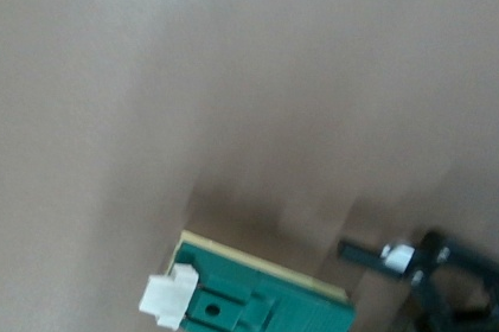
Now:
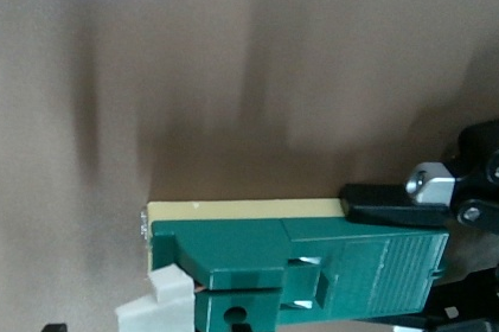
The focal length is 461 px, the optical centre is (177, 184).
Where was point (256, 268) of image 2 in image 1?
[235, 285]
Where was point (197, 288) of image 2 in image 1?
[198, 284]
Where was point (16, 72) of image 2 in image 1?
[143, 129]
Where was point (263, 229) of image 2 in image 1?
[246, 269]
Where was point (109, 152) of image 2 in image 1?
[173, 191]
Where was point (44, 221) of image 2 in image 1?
[117, 217]
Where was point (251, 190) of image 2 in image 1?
[247, 247]
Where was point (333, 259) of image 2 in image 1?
[281, 303]
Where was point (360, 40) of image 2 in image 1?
[337, 183]
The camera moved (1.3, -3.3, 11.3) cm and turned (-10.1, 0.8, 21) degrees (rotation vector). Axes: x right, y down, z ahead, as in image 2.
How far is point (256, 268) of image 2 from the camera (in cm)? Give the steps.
Same point in image 1: (235, 285)
Lens distortion: small
Without the rotation = (235, 285) rotated by (10.1, -0.8, -21) degrees = (245, 178)
Parallax in y = 178 - 268 = -90 px
Pixels from centre = 178 - 184 = -6 px
Depth = (focal length × move down - pixels from centre × move ahead) / parallax = (461 × (-3.3) - (-6) × 11.3) / (-90) = (-1521.3 - (-67.8)) / (-90) = -1453.5 / (-90) = 16.1 cm
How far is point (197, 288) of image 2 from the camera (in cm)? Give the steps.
Same point in image 1: (198, 284)
Lens distortion: small
Without the rotation = (198, 284) rotated by (10.1, -0.8, -21) degrees = (210, 190)
Parallax in y = 190 - 288 = -98 px
Pixels from centre = 190 - 184 = 6 px
Depth = (focal length × move down - pixels from centre × move ahead) / parallax = (461 × (-3.3) - 6 × 11.3) / (-98) = (-1521.3 - 67.8) / (-98) = -1589.1 / (-98) = 16.2 cm
